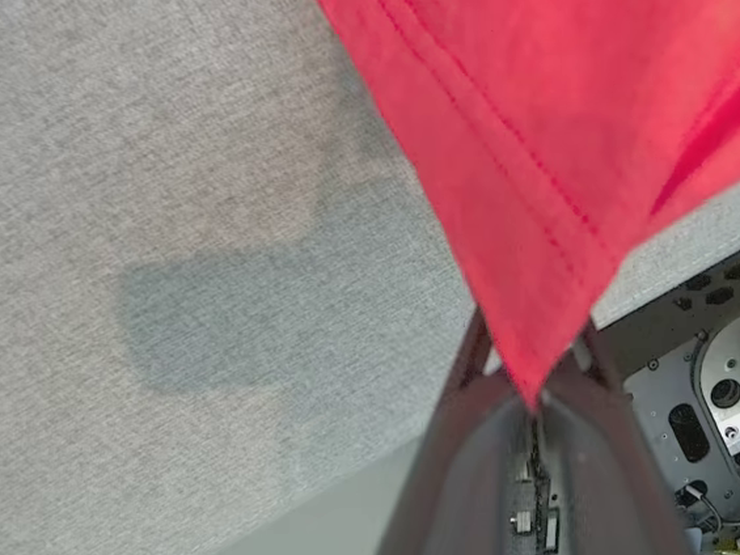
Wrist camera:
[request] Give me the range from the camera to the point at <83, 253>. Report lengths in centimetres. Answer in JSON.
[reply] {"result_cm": 21}
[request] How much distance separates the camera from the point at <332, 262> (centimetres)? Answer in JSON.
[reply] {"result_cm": 21}
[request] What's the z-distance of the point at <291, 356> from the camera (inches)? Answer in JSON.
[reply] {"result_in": 9}
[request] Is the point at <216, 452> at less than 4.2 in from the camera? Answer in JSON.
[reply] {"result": false}
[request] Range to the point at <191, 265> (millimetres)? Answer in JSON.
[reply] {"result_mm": 210}
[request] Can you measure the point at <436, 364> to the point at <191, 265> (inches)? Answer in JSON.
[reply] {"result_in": 3}
